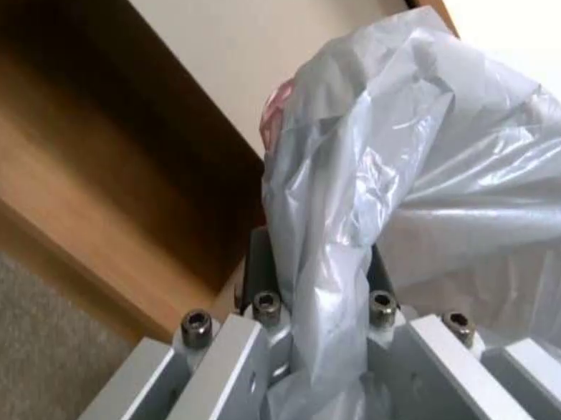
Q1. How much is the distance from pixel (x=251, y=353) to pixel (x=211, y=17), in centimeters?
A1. 21.3 cm

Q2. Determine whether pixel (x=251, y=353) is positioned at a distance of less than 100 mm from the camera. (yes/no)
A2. yes

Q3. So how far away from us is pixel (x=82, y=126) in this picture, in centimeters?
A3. 44.6 cm

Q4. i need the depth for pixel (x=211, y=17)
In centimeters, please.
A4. 24.8 cm

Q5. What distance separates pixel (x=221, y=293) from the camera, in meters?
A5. 0.502 m

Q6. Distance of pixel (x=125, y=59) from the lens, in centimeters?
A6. 55.4 cm

